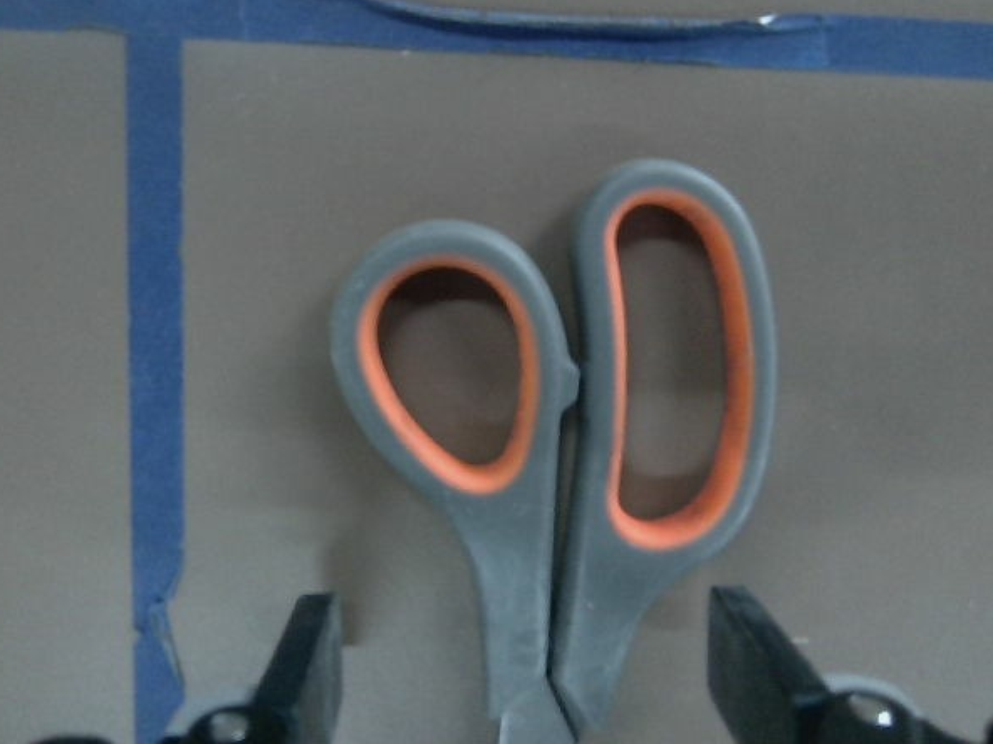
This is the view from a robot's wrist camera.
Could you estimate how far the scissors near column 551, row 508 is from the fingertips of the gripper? About 35 millimeters
